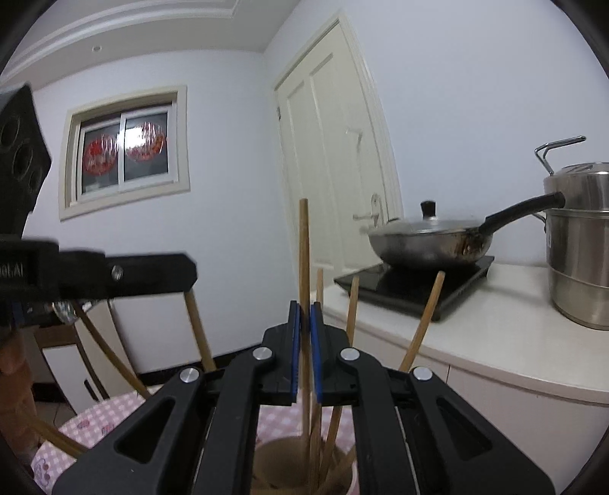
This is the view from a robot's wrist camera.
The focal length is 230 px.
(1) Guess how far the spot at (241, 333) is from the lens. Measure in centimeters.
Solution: Depth: 159.1 centimeters.
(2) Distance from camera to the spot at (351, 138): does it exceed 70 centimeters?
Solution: Yes.
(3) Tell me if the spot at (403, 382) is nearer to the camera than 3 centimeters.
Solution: No.
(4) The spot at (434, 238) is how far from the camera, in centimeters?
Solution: Its depth is about 38.1 centimeters.
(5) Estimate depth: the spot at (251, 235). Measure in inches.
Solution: I'd say 63.3 inches.
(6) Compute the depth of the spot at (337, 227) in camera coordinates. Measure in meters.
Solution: Depth: 1.247 meters.
